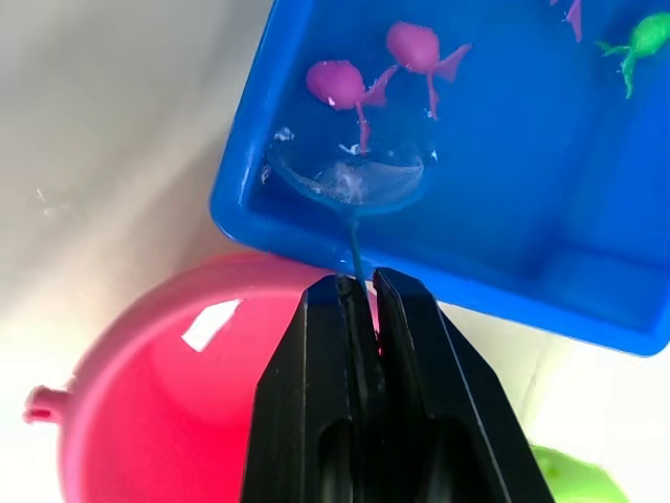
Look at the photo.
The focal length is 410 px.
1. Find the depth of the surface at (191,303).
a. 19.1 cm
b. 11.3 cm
b
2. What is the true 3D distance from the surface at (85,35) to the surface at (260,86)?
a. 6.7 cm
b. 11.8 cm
b
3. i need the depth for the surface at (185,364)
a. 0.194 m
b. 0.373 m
a
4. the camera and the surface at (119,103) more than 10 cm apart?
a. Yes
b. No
a
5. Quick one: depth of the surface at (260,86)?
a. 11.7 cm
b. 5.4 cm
a
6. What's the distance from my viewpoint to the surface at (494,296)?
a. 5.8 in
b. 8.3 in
a
